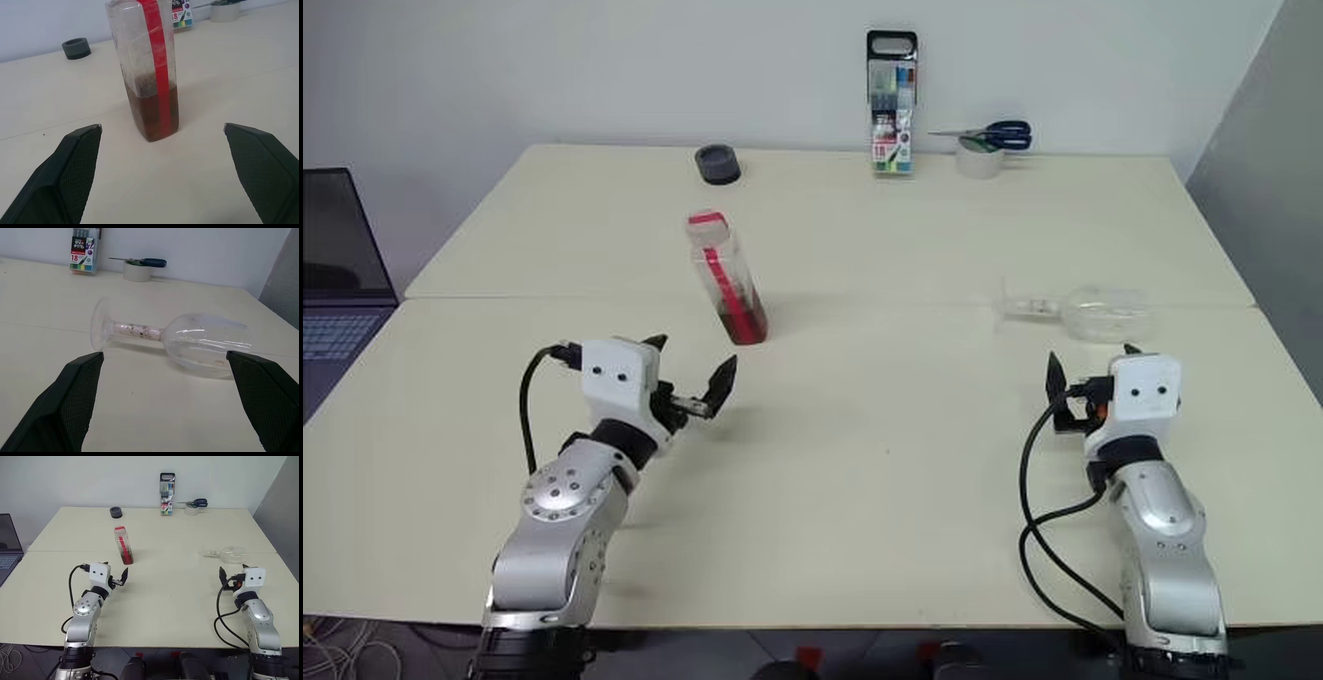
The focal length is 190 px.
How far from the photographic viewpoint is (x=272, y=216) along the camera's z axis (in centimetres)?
6.5

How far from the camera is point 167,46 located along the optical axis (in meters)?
0.152

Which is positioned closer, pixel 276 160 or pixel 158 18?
pixel 276 160

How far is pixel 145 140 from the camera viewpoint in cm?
20.3

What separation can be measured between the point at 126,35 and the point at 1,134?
0.231 meters

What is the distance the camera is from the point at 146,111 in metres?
0.180

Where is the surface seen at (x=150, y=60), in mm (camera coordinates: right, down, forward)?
(1, -44, 154)

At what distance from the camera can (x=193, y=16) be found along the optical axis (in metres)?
0.572

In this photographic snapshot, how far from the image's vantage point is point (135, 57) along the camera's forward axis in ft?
0.494

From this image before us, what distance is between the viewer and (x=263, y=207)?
0.070 metres

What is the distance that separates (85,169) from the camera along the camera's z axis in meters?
0.077

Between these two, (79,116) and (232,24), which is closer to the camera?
(79,116)

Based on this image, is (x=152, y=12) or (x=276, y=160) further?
(x=152, y=12)

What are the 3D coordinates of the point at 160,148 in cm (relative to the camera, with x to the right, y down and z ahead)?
(1.0, 3.7, 18.9)

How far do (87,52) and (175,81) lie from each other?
1.174 ft

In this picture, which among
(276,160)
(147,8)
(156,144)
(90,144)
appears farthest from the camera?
(156,144)

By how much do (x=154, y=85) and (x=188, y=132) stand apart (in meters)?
0.069

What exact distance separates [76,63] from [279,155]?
440mm

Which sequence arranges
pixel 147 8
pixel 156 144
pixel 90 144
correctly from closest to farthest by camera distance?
pixel 90 144 → pixel 147 8 → pixel 156 144

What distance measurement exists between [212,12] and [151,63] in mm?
505

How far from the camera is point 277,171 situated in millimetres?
62

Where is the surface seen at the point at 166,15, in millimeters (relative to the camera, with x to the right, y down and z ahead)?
(13, -75, 140)

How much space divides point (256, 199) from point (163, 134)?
129 mm
